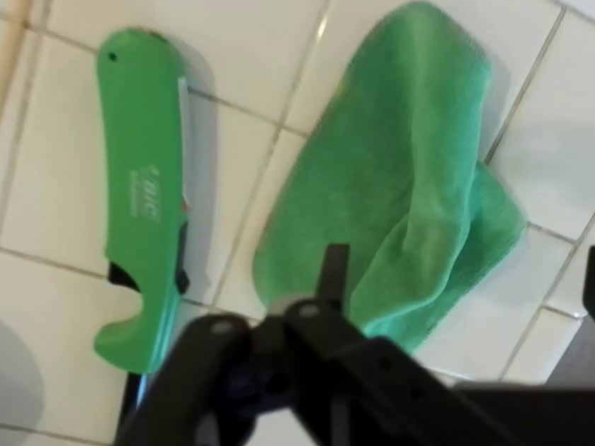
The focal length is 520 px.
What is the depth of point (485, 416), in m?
0.08
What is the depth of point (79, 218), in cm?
26.5
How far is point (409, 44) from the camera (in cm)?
25.0
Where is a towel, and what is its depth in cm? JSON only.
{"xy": [374, 188], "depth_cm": 27.5}
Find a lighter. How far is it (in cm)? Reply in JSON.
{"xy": [140, 182], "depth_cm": 24.5}
